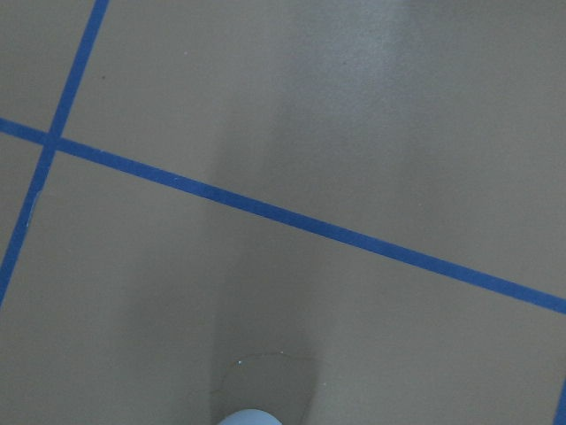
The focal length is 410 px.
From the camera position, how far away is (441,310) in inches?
10.90

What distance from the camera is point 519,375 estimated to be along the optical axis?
0.273 metres

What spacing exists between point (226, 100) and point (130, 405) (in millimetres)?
223

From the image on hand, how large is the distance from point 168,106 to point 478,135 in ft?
0.713

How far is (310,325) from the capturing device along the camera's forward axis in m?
0.280

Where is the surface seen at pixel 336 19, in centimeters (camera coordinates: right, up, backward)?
(3.8, 13.5, -28.9)

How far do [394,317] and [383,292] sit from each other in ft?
0.060

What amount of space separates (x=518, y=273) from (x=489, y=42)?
0.528 ft

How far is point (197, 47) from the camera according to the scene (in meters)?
0.291

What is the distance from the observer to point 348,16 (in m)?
0.288

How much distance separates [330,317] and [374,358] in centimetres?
4.0

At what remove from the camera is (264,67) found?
11.37 inches

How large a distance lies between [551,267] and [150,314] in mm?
276

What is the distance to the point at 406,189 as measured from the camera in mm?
281

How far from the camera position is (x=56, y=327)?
286 millimetres

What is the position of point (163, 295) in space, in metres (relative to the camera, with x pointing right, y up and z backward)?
(-0.083, -0.059, -0.284)

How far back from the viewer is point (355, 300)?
0.916ft

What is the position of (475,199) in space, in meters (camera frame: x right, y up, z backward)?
(0.132, 0.008, -0.279)
